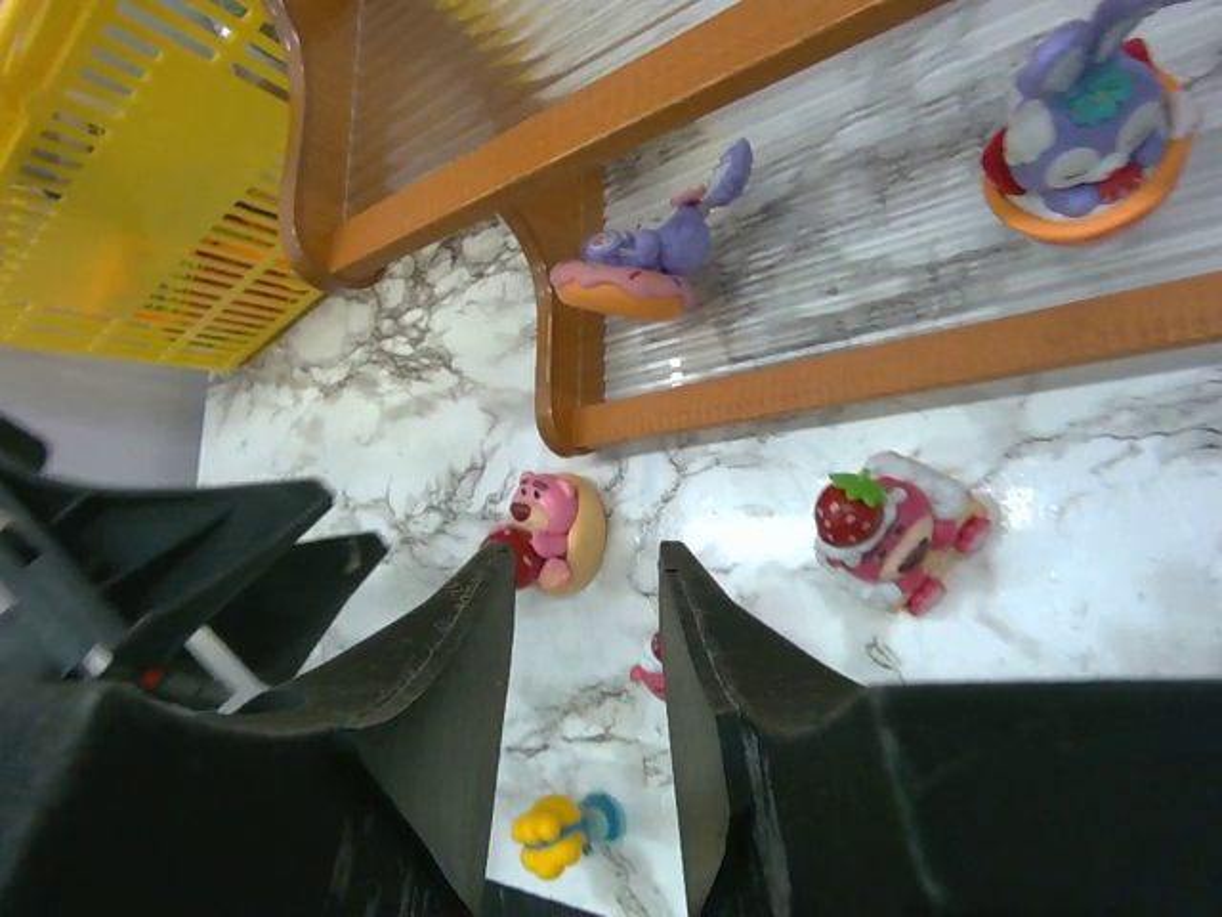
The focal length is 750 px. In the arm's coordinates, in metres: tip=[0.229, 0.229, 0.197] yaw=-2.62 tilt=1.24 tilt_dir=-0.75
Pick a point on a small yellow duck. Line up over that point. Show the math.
Small yellow duck: at (562, 830)
Spot straight below the gripper: (874, 601)
Offset right in the picture ≈ -0.138 m
Offset up in the picture ≈ -0.088 m
Picture right, in the arm's axes = (cos(yaw), sin(yaw)) = (cos(-2.62), sin(-2.62)) = (-0.867, -0.498)
Picture up, in the arm's axes = (-sin(yaw), cos(yaw)) = (0.498, -0.867)
Move = offset right × picture right + offset up × picture up = -0.138 × (-0.867, -0.498) + (-0.088) × (0.498, -0.867) = (0.076, 0.145) m
New position = tip + move = (0.229, 0.229) + (0.076, 0.145) = (0.305, 0.374) m
Distance to move = √(0.076² + 0.145²) = 0.164 m
Lined up before moving (within 0.02 m)? 0.164 ≥ 0.02, so no
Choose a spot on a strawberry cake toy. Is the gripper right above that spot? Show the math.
Strawberry cake toy: at (898, 524)
Spot straight below the gripper: (874, 601)
Offset right in the picture ≈ 0.017 m
Offset up in the picture ≈ 0.022 m
Picture right, in the arm's axes = (cos(yaw), sin(yaw)) = (cos(-2.62), sin(-2.62)) = (-0.867, -0.498)
Picture up, in the arm's axes = (-sin(yaw), cos(yaw)) = (0.498, -0.867)
Move = offset right × picture right + offset up × picture up = 0.017 × (-0.867, -0.498) + 0.022 × (0.498, -0.867) = (-0.004, -0.028) m
New position = tip + move = (0.229, 0.229) + (-0.004, -0.028) = (0.225, 0.201) m
Distance to move = √((-0.004)² + (-0.028)²) = 0.028 m
Lined up (within 0.02 m)? 0.028 ≥ 0.02, so no
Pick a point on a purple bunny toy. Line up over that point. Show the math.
Purple bunny toy: at (673, 249)
Spot straight below the gripper: (874, 601)
Offset right in the picture ≈ -0.061 m
Offset up in the picture ≈ 0.147 m
Picture right, in the arm's axes = (cos(yaw), sin(yaw)) = (cos(-2.62), sin(-2.62)) = (-0.867, -0.498)
Picture up, in the arm's axes = (-sin(yaw), cos(yaw)) = (0.498, -0.867)
Move = offset right × picture right + offset up × picture up = -0.061 × (-0.867, -0.498) + 0.147 × (0.498, -0.867) = (0.126, -0.097) m
New position = tip + move = (0.229, 0.229) + (0.126, -0.097) = (0.355, 0.132) m
Distance to move = √(0.126² + (-0.097)²) = 0.159 m
Lined up before moving (within 0.02 m)? 0.159 ≥ 0.02, so no
